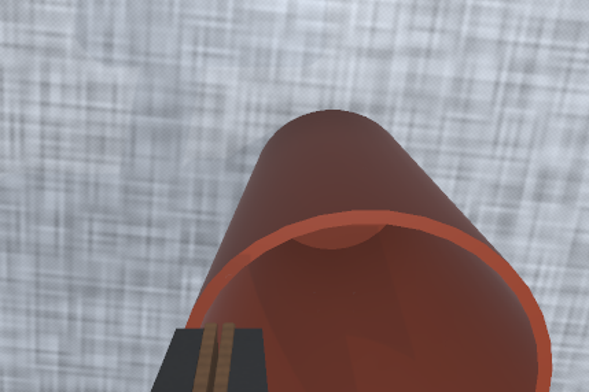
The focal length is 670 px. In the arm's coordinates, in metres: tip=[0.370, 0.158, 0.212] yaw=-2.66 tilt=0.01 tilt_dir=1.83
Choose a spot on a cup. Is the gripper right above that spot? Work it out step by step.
Cup: pixel (376, 307)
Where the gripper would land: (256, 103)
Offset right in the image: about 0.039 m
Offset up in the image: about -0.058 m
Image right, in the arm's axes = (cos(yaw), sin(yaw)) = (cos(-2.66), sin(-2.66)) = (-0.886, -0.463)
Image up, in the arm's axes = (-sin(yaw), cos(yaw)) = (0.463, -0.886)
Move = offset right * image right + offset up * image up = 0.039 * (-0.886, -0.463) + (-0.058) * (0.463, -0.886) = (-0.061, 0.033) m
New position = tip + move = (0.370, 0.158) + (-0.061, 0.033) = (0.309, 0.191) m
Length of the move = sqrt((-0.061)^2 + 0.033^2) = 0.069 m
Lined up (within 0.02 m)? 0.069 >= 0.02, so no
